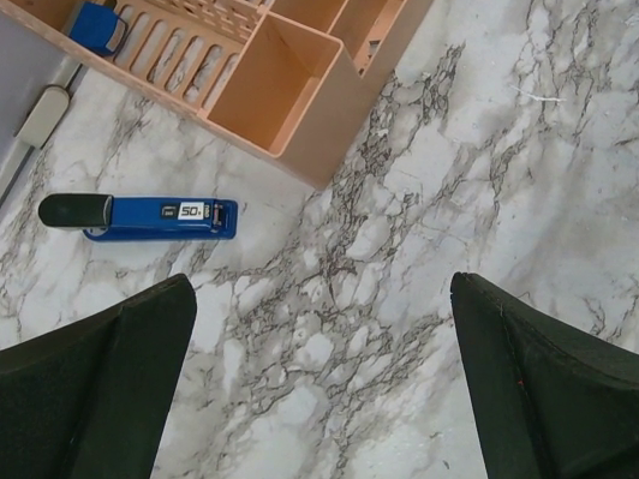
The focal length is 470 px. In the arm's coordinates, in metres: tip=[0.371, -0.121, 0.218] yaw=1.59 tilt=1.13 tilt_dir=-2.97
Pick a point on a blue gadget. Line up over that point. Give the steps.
Blue gadget: at (107, 219)
Going straight down, the gripper lands at: (417, 312)
Gap right in the image ≈ -0.227 m
Gap up in the image ≈ 0.072 m
Image right, in the arm's axes = (cos(yaw), sin(yaw)) = (cos(1.59), sin(1.59)) = (-0.019, 1.000)
Image up, in the arm's axes = (-sin(yaw), cos(yaw)) = (-1.000, -0.019)
Move = gap right × image right + gap up × image up = -0.227 × (-0.019, 1.000) + 0.072 × (-1.000, -0.019) = (-0.068, -0.228) m
Goal = tip + move = (0.371, -0.121) + (-0.068, -0.228) = (0.303, -0.349) m
Distance to move = √((-0.068)² + (-0.228)²) = 0.238 m
Lined up to begin with (within 0.02 m)? 0.238 ≥ 0.02, so no
